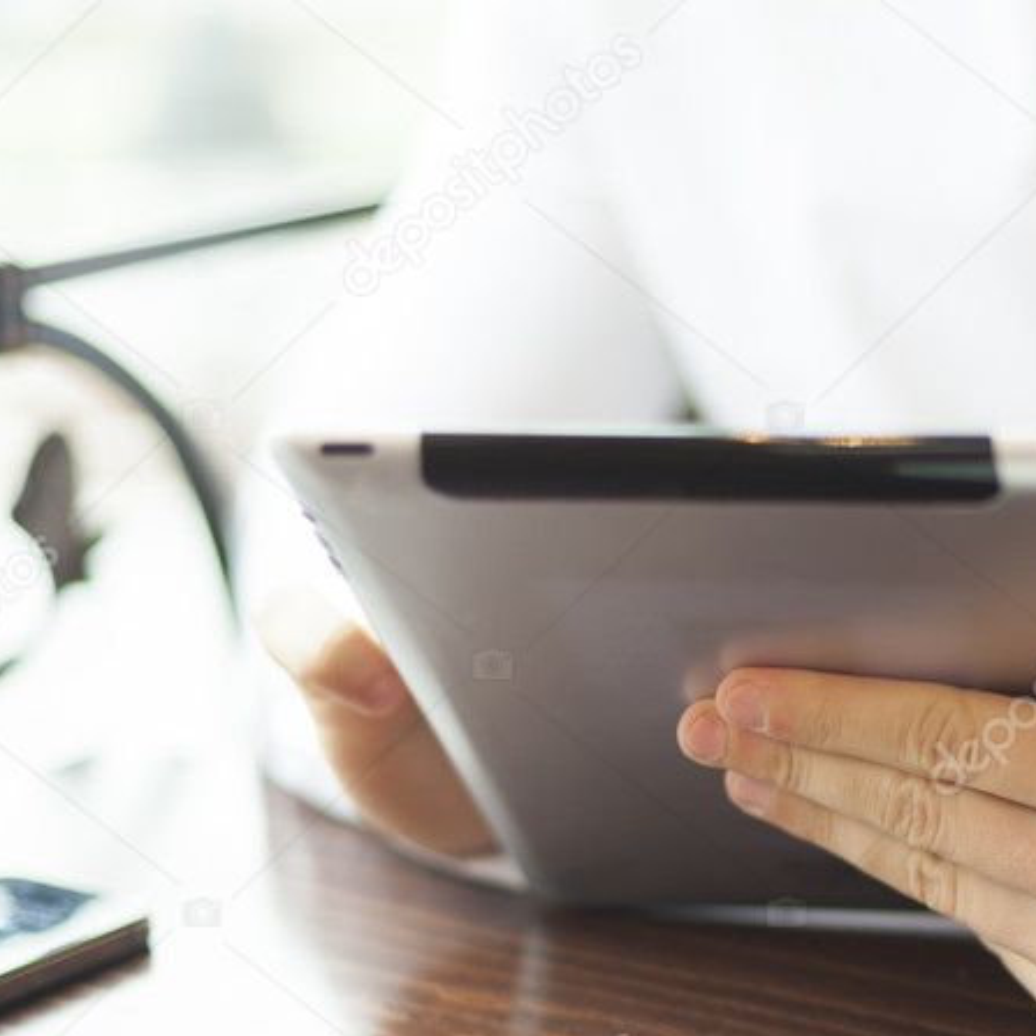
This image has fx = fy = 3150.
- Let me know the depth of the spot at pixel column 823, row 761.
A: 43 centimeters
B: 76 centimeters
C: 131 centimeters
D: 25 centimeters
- B
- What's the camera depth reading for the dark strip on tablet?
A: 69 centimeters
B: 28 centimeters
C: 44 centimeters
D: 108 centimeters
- A
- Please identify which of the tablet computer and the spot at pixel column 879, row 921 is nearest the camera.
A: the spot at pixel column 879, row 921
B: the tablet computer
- B
